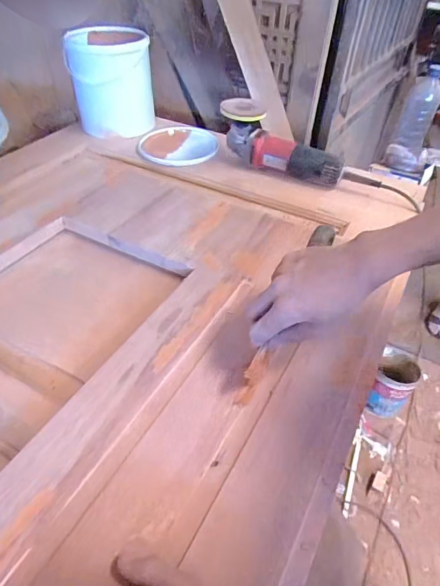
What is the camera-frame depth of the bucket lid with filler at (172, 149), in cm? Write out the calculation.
Edge pixels: (136, 147), (218, 147)
Real size across the line of sight ≈ 18.4 cm
Size in pixels = 218 − 136 = 82 px
Focal length ≈ 400 px
Distance from the camera = focal length × real size / size in pixels = 400 × 18.4 / 82 = 89.8 cm
